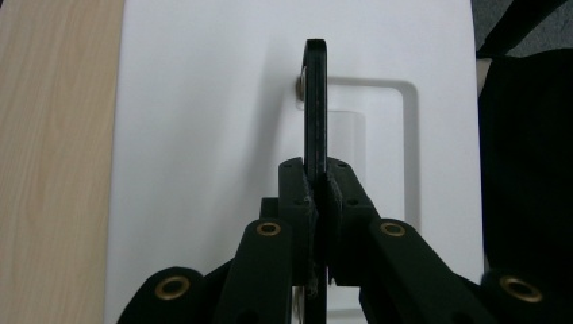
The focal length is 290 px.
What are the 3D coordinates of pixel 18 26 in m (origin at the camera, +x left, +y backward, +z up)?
(0.342, -0.372, 0.173)

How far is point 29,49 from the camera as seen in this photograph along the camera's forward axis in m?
0.37

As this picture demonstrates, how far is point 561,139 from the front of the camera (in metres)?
0.36

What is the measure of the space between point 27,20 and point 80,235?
11.22 inches

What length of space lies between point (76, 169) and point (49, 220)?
2.54 inches

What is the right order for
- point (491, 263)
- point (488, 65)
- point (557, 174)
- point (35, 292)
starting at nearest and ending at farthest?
1. point (35, 292)
2. point (557, 174)
3. point (491, 263)
4. point (488, 65)

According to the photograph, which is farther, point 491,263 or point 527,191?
point 491,263

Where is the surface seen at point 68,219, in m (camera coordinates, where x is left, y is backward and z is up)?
(0.251, -0.335, -0.066)

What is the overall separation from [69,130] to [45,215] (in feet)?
0.34

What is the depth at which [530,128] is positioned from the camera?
14.91 inches

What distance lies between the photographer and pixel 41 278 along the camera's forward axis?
32.4 cm

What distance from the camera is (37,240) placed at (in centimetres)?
33.1

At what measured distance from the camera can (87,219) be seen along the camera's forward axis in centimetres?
33.5

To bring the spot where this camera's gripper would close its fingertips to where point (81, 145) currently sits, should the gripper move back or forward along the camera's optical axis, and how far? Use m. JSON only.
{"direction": "forward", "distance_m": 0.236}

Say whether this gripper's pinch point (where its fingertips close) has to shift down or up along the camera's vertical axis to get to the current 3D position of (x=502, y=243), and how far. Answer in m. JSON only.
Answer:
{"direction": "down", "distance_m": 0.104}

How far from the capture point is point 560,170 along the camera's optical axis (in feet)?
1.15

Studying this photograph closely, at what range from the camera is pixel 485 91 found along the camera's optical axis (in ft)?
1.42

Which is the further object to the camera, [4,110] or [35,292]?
[4,110]

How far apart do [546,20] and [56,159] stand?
1.59 meters

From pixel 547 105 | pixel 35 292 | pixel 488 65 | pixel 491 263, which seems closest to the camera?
pixel 35 292

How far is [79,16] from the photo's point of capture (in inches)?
14.81

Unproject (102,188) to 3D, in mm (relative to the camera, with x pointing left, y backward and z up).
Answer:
(216, -341, -31)

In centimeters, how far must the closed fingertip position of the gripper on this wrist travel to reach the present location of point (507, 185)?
37.9

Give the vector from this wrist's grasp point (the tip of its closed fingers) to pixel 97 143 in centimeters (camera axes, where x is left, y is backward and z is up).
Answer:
(23.6, -23.6, 3.0)

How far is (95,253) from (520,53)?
1435mm

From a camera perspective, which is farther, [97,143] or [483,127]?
[483,127]

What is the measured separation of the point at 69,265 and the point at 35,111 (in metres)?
0.19
